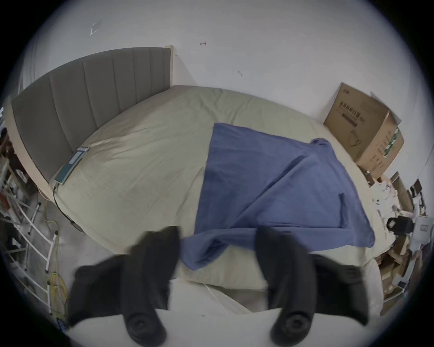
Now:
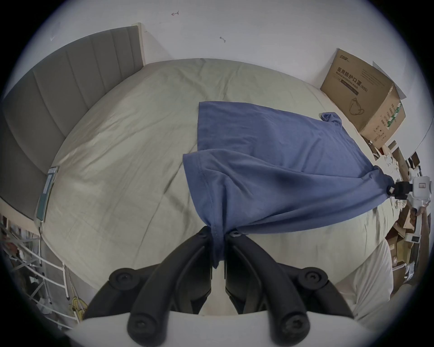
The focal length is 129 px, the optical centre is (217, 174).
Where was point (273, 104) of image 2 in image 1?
[270, 134]
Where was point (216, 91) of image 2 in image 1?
[226, 119]
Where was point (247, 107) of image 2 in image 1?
[247, 134]
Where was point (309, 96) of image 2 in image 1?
[309, 128]
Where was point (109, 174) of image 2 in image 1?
[138, 161]
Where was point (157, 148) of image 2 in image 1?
[177, 151]
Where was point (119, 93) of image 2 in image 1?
[149, 106]
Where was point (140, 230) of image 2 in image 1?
[155, 198]
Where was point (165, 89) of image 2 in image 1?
[187, 112]
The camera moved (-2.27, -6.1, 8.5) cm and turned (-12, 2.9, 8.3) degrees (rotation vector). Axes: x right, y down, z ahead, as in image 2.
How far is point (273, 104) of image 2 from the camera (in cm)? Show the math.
Match in image 1: (270, 134)
Lens distortion: too large to triangulate
Depth by eye ≈ 34.6 cm
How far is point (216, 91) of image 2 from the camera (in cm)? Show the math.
Match in image 1: (226, 119)
Lens distortion: too large to triangulate
Depth by eye ≈ 35.2 cm
